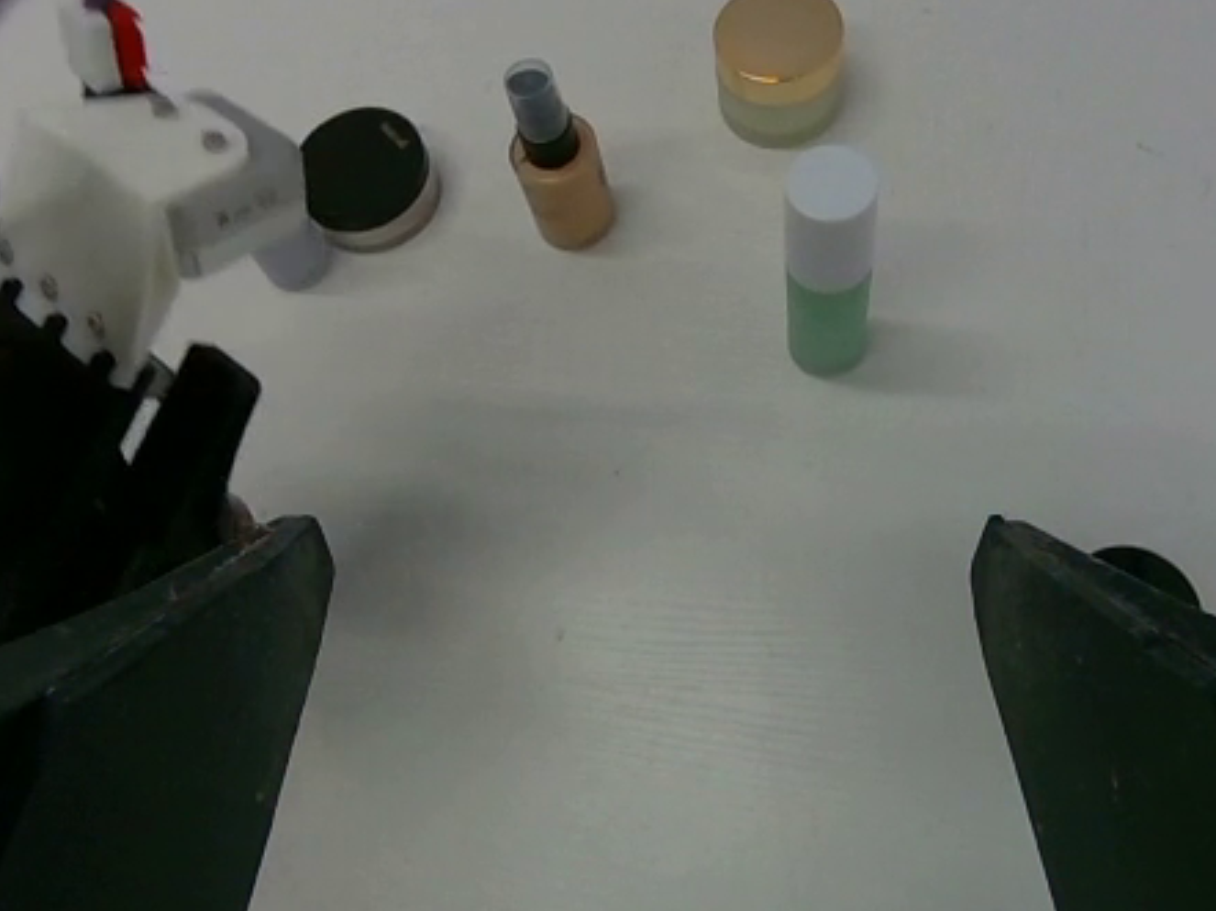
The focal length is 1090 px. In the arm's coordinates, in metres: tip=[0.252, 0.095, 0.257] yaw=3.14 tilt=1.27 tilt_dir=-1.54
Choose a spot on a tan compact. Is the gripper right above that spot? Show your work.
Tan compact: at (779, 50)
Where the gripper would land: (744, 741)
Error right in the image ≈ 0.029 m
Error up in the image ≈ 0.271 m
Image right, in the arm's axes = (cos(yaw), sin(yaw)) = (cos(3.14), sin(3.14)) = (-1.000, 0.002)
Image up, in the arm's axes = (-sin(yaw), cos(yaw)) = (-0.002, -1.000)
Move = error right × image right + error up × image up = 0.029 × (-1.000, 0.002) + 0.271 × (-0.002, -1.000) = (-0.030, -0.271) m
New position = tip + move = (0.252, 0.095) + (-0.030, -0.271) = (0.222, -0.176) m
Length of the move = √((-0.030)² + (-0.271)²) = 0.273 m
Lined up (within 0.02 m)? 0.273 ≥ 0.02, so no
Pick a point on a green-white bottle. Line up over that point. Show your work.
Green-white bottle: at (832, 271)
Where the gripper would land: (744, 741)
Error right in the image ≈ 0.040 m
Error up in the image ≈ 0.141 m
Image right, in the arm's axes = (cos(yaw), sin(yaw)) = (cos(3.14), sin(3.14)) = (-1.000, 0.002)
Image up, in the arm's axes = (-sin(yaw), cos(yaw)) = (-0.002, -1.000)
Move = error right × image right + error up × image up = 0.040 × (-1.000, 0.002) + 0.141 × (-0.002, -1.000) = (-0.040, -0.141) m
New position = tip + move = (0.252, 0.095) + (-0.040, -0.141) = (0.212, -0.046) m
Length of the move = √((-0.040)² + (-0.141)²) = 0.147 m
Lined up before the move (within 0.02 m)? 0.147 ≥ 0.02, so no
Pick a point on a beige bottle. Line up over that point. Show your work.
Beige bottle: at (565, 180)
Where the gripper would land: (744, 741)
Error right in the image ≈ -0.060 m
Error up in the image ≈ 0.212 m
Image right, in the arm's axes = (cos(yaw), sin(yaw)) = (cos(3.14), sin(3.14)) = (-1.000, 0.002)
Image up, in the arm's axes = (-sin(yaw), cos(yaw)) = (-0.002, -1.000)
Move = error right × image right + error up × image up = -0.060 × (-1.000, 0.002) + 0.212 × (-0.002, -1.000) = (0.060, -0.212) m
New position = tip + move = (0.252, 0.095) + (0.060, -0.212) = (0.312, -0.117) m
Length of the move = √(0.060² + (-0.212)²) = 0.220 m
Lined up before the move (within 0.02 m)? 0.220 ≥ 0.02, so no
